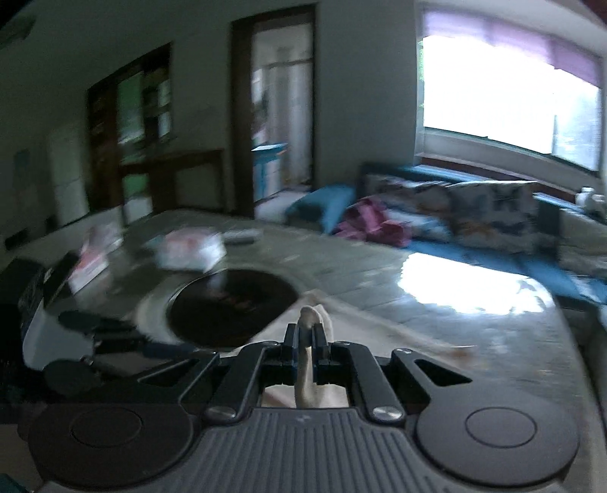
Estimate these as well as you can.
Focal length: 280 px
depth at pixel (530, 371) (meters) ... 0.3
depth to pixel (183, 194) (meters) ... 2.8
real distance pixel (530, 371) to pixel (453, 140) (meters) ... 2.5
